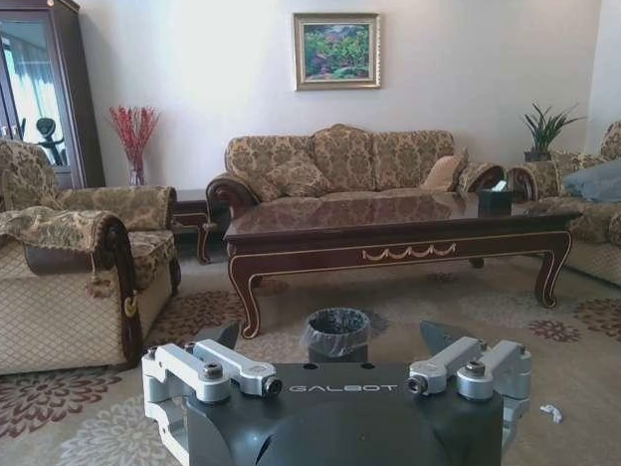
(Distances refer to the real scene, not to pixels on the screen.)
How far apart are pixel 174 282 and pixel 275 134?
6.055 ft

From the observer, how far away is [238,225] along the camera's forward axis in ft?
6.138

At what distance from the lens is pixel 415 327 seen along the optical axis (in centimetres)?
186.2

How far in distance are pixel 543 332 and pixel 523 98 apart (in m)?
2.948

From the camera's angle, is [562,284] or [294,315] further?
[562,284]

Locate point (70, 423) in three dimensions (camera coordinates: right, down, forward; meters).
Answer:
(-0.804, 0.638, 1.288)

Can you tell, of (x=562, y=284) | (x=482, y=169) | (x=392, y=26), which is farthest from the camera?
(x=392, y=26)

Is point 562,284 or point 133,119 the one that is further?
point 133,119

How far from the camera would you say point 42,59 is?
117.29 inches

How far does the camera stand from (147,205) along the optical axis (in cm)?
222.0

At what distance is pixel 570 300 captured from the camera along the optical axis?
2.070 metres

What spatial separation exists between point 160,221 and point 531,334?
1954 millimetres

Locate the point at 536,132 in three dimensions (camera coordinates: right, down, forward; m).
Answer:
(2.146, -0.948, 3.709)

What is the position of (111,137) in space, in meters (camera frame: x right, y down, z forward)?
(-1.777, -0.851, 3.502)

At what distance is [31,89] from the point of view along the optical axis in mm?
3029

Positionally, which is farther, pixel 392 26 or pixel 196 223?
pixel 392 26

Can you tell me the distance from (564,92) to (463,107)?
1.069 meters

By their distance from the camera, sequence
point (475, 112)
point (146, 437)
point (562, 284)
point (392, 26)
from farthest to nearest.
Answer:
1. point (475, 112)
2. point (392, 26)
3. point (562, 284)
4. point (146, 437)

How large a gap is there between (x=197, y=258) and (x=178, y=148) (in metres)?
1.095

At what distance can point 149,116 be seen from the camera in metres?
3.443

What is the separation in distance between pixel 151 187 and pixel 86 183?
1218mm

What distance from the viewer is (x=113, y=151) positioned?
138.94 inches

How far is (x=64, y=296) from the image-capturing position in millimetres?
1474
